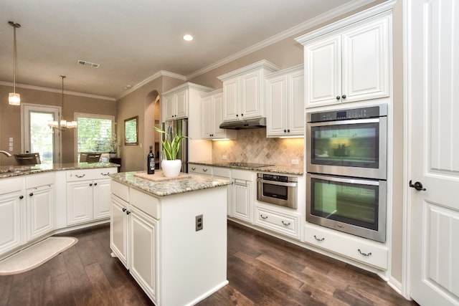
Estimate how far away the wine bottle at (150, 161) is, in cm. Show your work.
Endpoints: (151, 145), (151, 174)
Physical size: about 29.1 cm
Size in the image = 174 - 145 = 29 px
Focal length: about 220 px
Distance = focal length * physical size / size in the image = 220 * 29.1 / 29 = 220.8 cm
